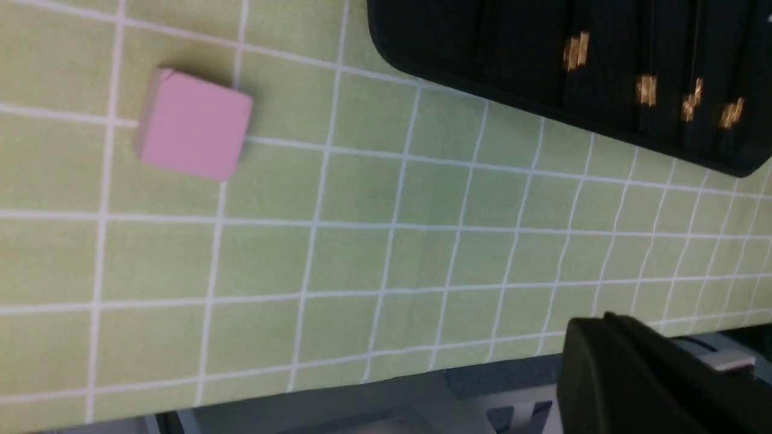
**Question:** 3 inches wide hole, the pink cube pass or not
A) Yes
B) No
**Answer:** A

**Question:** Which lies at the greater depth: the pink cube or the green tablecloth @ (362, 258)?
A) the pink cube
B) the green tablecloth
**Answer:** B

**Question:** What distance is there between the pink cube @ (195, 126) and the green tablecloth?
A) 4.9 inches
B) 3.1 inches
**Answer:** A

